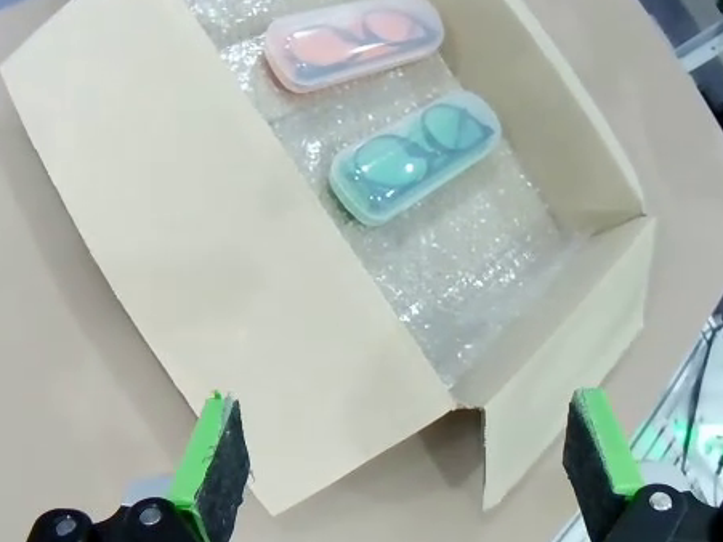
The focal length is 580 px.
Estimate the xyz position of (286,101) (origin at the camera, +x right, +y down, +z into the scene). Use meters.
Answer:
(-0.058, -0.127, 0.424)

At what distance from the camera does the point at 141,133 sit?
311 millimetres

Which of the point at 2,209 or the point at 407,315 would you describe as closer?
the point at 2,209

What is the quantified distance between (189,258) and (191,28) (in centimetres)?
13.4

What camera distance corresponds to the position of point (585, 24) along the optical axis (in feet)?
2.11

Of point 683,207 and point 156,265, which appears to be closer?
point 156,265

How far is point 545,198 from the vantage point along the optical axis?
50.7cm

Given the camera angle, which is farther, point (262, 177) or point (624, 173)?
point (624, 173)

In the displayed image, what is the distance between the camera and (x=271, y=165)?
1.014ft

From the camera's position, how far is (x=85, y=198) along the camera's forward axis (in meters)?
0.32

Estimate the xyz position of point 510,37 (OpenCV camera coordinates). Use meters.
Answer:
(0.125, -0.196, 0.450)

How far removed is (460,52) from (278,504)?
397 millimetres

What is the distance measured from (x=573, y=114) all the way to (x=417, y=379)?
0.27m

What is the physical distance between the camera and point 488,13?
0.45 meters

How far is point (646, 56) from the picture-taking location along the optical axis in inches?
27.15

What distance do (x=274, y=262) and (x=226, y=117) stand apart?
85 millimetres

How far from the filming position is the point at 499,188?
0.49 m

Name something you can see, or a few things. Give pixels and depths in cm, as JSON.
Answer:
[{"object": "pink case", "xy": [351, 40], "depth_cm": 43.7}]
